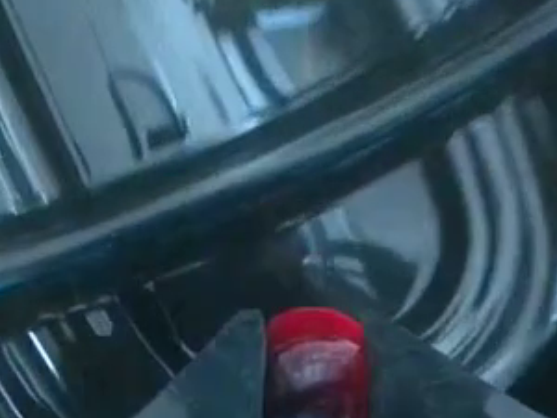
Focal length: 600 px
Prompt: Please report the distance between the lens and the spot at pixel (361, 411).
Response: About 9.4 cm.

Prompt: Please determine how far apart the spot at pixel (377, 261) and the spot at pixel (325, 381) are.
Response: About 4.6 cm.

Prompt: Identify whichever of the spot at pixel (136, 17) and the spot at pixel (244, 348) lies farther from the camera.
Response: The spot at pixel (136, 17).

